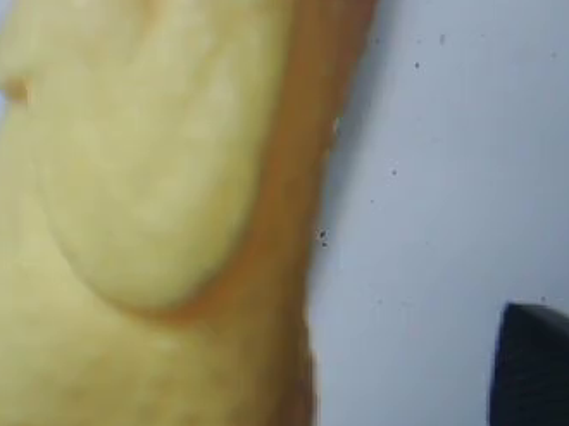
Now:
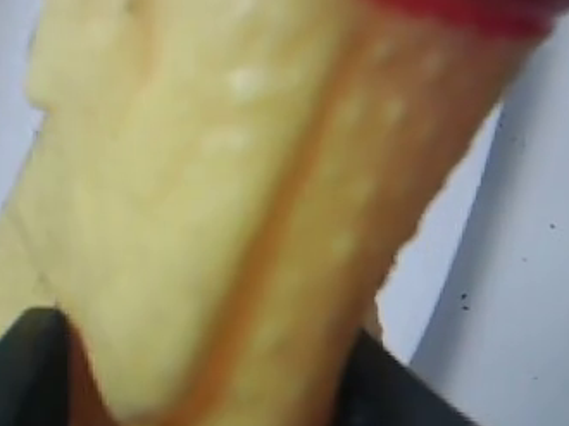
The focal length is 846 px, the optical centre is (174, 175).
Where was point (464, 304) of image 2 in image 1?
[323, 241]
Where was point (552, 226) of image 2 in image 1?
[393, 172]
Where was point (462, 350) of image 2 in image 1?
[324, 283]
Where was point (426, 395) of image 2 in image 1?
on the gripper
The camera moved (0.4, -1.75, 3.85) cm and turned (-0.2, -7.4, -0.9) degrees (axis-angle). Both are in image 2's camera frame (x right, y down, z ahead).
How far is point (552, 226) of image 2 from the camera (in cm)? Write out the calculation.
In image 1: (393, 172)
Lens distortion: small
With the camera's turn undone = (393, 172) rotated by (0.2, 7.4, 0.9) degrees = (514, 173)
Shift in y = 173 - 226 = -53 px
Pixels from centre = 173 - 175 = -2 px
Depth = (focal length * move down - pixels from centre * move ahead) / shift = (846 * (-1.75) - (-2) * 3.85) / (-53) = (-1480.5 - (-7.7)) / (-53) = -1472.8 / (-53) = 27.8 cm
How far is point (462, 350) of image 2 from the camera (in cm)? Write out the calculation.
In image 1: (324, 283)
Lens distortion: small
With the camera's turn undone = (324, 283) rotated by (0.2, 7.4, 0.9) degrees = (438, 287)
Shift in y = 287 - 350 = -63 px
Pixels from centre = 287 - 175 = 112 px
Depth = (focal length * move down - pixels from centre * move ahead) / shift = (846 * (-1.75) - 112 * 3.85) / (-63) = (-1480.5 - 431.2) / (-63) = -1911.7 / (-63) = 30.3 cm
